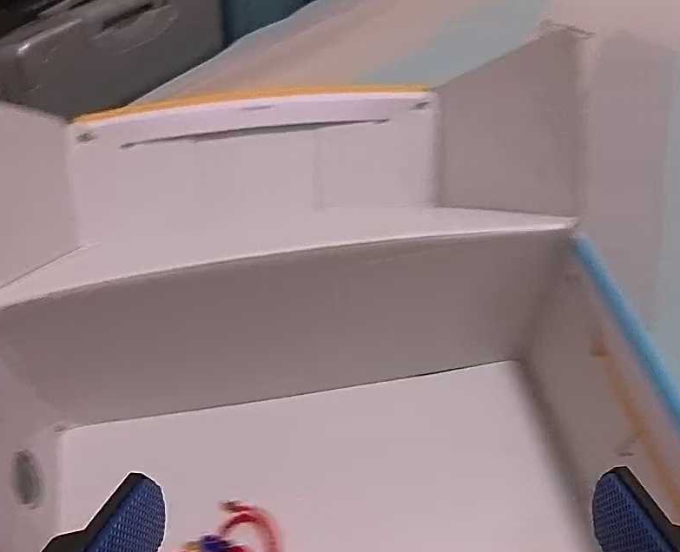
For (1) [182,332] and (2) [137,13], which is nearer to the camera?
(1) [182,332]

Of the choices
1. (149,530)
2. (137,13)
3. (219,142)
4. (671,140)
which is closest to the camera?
(149,530)

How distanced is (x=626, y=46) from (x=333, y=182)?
2.724 feet

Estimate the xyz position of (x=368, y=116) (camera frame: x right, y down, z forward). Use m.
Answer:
(0.025, -0.146, 0.475)

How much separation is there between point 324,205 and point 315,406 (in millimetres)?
210

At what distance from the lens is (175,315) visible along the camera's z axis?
26.7 centimetres

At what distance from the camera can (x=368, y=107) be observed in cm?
47.3

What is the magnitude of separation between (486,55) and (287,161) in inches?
21.49

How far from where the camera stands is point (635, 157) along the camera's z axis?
624 millimetres

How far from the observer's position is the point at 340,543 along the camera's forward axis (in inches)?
10.50

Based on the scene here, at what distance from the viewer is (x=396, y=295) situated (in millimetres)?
291

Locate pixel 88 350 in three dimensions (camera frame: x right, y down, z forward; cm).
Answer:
(-13.9, 3.7, 26.9)

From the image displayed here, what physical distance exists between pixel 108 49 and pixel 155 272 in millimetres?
628

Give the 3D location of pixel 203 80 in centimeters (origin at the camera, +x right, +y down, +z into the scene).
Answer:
(-20.3, -29.2, 73.9)

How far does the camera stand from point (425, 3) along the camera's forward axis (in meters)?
0.974

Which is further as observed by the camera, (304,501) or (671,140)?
(671,140)

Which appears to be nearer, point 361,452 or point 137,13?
point 361,452

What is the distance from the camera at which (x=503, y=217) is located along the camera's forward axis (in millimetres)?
331

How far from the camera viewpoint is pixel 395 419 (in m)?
0.325

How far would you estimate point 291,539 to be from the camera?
0.269m

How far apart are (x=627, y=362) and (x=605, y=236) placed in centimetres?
29.2

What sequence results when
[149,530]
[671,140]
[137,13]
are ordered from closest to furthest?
[149,530] < [671,140] < [137,13]

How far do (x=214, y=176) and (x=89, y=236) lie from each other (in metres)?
0.126
